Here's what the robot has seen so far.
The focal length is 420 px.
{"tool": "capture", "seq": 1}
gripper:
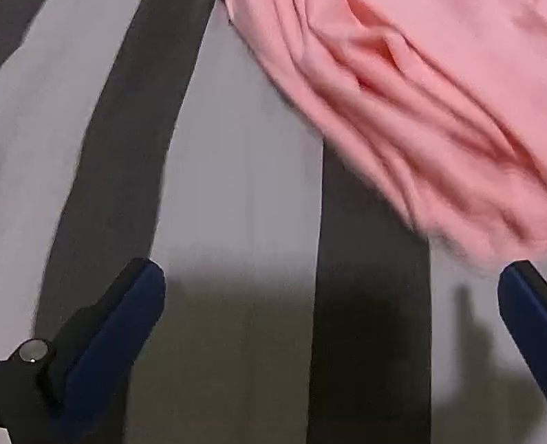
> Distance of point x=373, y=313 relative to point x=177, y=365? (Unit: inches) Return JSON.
{"answer_in": 2.9}
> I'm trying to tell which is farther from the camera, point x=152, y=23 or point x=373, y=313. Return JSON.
{"answer": "point x=152, y=23"}
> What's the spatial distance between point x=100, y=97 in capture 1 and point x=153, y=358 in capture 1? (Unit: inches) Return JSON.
{"answer_in": 4.7}
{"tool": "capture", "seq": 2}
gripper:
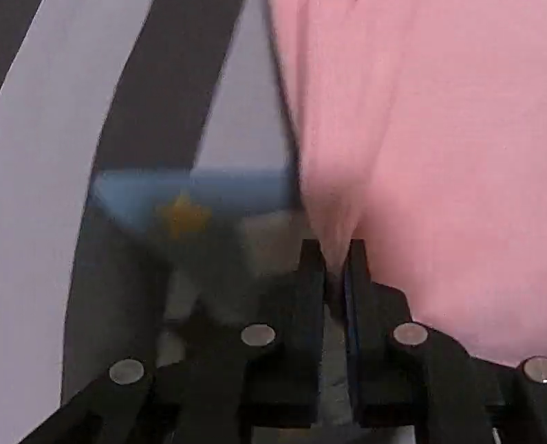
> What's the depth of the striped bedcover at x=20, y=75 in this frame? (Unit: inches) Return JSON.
{"answer_in": 5.8}
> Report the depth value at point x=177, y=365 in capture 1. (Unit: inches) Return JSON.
{"answer_in": 5.6}
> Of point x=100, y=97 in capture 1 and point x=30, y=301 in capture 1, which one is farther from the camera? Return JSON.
{"answer": "point x=100, y=97 in capture 1"}
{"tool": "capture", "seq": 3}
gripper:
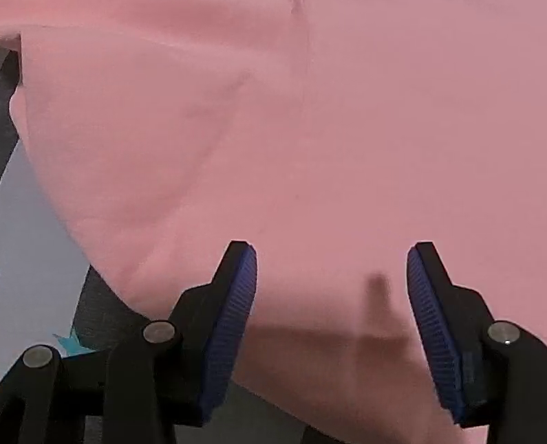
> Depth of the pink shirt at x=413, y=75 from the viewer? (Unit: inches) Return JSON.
{"answer_in": 7.1}
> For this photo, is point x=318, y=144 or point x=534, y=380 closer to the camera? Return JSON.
{"answer": "point x=534, y=380"}
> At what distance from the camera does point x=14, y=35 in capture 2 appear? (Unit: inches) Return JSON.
{"answer_in": 5.8}
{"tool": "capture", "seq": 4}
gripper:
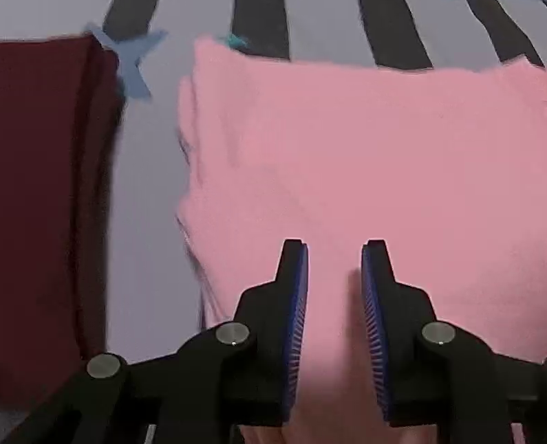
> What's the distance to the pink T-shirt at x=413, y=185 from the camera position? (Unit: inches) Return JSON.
{"answer_in": 6.4}
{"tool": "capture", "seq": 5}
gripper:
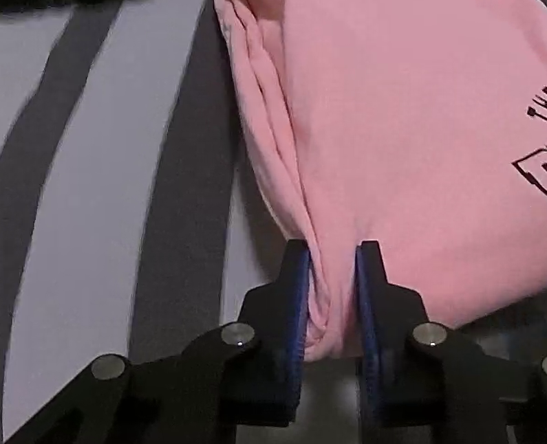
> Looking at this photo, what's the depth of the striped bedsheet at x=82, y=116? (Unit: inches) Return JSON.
{"answer_in": 9.1}
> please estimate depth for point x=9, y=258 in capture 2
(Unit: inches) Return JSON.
{"answer_in": 5.6}
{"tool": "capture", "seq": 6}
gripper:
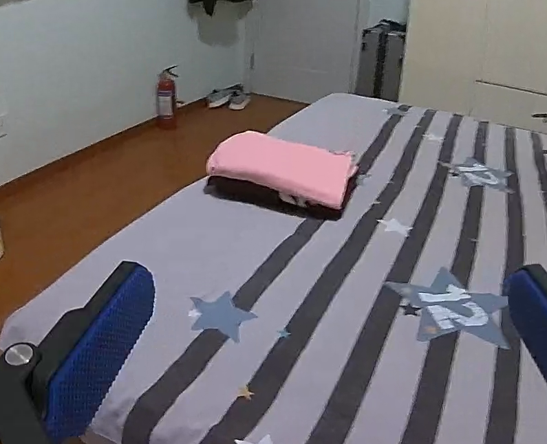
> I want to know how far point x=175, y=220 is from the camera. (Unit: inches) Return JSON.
{"answer_in": 29.2}
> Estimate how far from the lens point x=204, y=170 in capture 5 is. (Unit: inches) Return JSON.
{"answer_in": 8.8}
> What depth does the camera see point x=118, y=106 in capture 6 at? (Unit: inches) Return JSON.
{"answer_in": 86.0}
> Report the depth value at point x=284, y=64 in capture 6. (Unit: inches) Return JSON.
{"answer_in": 117.9}
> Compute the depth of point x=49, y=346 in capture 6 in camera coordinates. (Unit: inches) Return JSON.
{"answer_in": 3.6}
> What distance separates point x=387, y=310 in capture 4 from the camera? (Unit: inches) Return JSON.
{"answer_in": 3.4}
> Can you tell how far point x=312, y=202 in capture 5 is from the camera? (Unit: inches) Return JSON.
{"answer_in": 6.3}
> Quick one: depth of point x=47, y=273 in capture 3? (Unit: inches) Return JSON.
{"answer_in": 6.5}
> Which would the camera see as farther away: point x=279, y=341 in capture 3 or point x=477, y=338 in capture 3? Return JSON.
{"answer": "point x=279, y=341 in capture 3"}
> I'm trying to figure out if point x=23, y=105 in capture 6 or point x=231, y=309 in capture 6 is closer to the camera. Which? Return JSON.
{"answer": "point x=231, y=309 in capture 6"}
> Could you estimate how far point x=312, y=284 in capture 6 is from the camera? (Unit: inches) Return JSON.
{"answer_in": 23.9}
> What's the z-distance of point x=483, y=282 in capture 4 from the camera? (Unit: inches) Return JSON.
{"answer_in": 5.6}
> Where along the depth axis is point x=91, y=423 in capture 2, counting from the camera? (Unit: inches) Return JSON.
{"answer_in": 2.6}
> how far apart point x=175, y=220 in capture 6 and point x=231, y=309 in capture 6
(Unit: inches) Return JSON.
{"answer_in": 9.9}
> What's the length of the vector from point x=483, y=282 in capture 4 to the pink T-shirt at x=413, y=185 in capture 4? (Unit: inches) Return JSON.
{"answer_in": 1.9}
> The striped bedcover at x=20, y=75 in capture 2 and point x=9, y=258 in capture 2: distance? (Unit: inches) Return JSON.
{"answer_in": 2.9}
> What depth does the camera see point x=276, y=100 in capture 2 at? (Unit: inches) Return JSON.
{"answer_in": 6.0}
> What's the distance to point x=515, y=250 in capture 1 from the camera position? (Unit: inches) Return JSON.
{"answer_in": 6.3}
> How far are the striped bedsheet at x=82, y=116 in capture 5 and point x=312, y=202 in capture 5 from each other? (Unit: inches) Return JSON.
{"answer_in": 6.2}
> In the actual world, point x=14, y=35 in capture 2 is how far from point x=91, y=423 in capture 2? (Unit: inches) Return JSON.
{"answer_in": 6.3}
